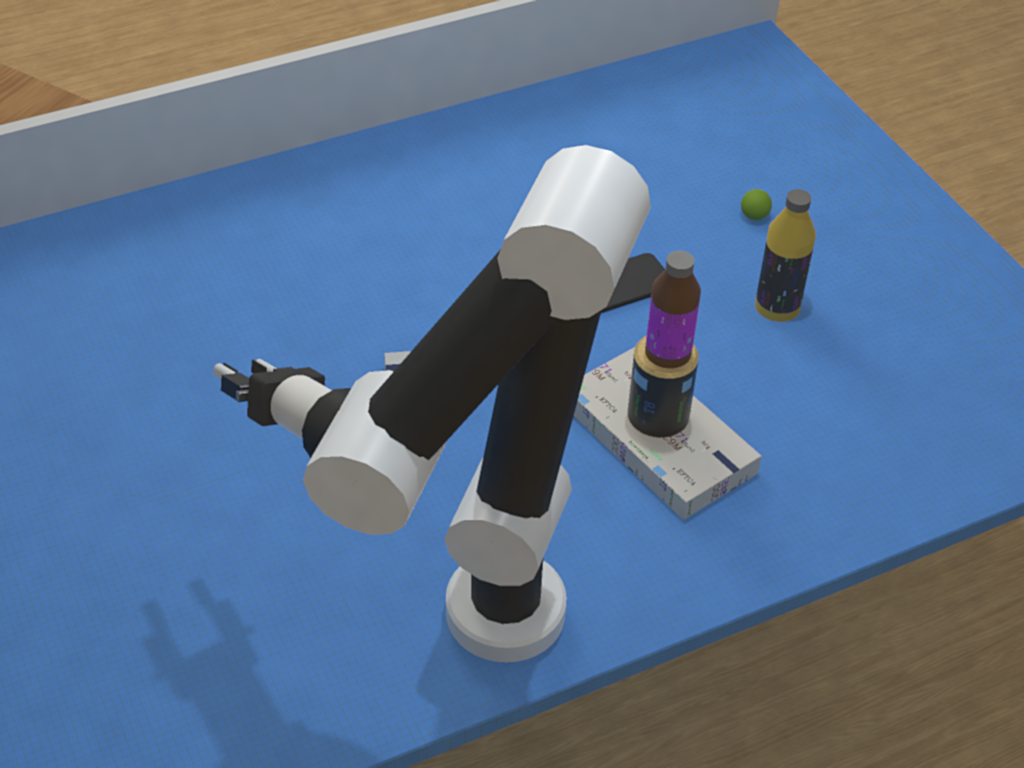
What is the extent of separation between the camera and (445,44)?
7.517 ft

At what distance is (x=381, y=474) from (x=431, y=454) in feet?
0.202

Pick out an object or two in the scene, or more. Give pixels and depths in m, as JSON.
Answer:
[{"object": "box", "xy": [668, 461], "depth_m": 1.863}]

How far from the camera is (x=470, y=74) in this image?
235.0 cm

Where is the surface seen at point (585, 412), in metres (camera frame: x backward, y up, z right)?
(-1.924, -0.034, 0.088)

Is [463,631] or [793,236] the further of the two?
[793,236]

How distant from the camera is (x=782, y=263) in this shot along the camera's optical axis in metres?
2.003

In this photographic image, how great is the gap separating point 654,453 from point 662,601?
190 mm

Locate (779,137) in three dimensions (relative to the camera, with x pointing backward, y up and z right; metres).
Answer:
(-2.340, 0.359, 0.390)

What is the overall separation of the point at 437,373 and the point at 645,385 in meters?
0.527

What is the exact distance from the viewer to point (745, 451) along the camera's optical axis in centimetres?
187.6

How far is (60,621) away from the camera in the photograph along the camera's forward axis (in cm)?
172.9

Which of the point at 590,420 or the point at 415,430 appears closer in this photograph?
the point at 415,430

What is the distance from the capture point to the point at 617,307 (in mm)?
2082

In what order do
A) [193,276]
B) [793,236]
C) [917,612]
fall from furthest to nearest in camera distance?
[917,612]
[193,276]
[793,236]

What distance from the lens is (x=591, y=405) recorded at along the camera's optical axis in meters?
1.921

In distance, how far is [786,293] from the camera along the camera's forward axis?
203.8 centimetres

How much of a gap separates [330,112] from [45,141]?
401mm
